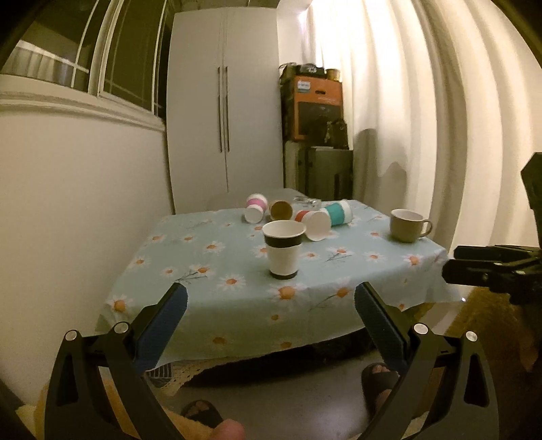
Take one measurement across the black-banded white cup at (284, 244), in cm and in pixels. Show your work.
True size ≈ 10.7 cm
Endpoints: (284, 220), (284, 279)
Size in the image = 279 - 220 = 59 px
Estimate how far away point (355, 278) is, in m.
0.360
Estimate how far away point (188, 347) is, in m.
0.322
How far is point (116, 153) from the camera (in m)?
0.768
